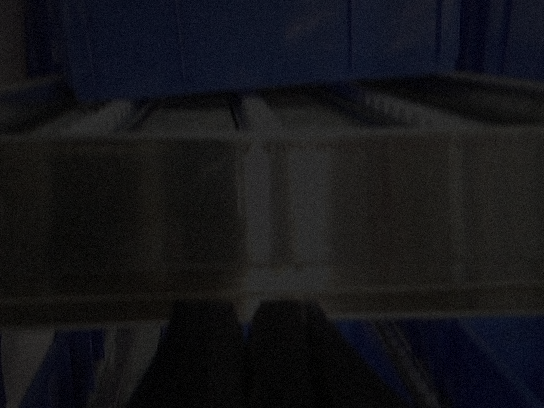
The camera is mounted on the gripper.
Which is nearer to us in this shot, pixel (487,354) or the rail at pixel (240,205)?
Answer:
The rail at pixel (240,205).
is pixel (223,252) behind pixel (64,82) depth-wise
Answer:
No.
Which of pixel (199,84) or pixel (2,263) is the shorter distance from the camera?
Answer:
Pixel (2,263).
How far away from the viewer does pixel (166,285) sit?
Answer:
28.2 cm.
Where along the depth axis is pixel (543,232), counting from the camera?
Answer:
28.9 cm.
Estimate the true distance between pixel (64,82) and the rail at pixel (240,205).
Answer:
44.6 cm.
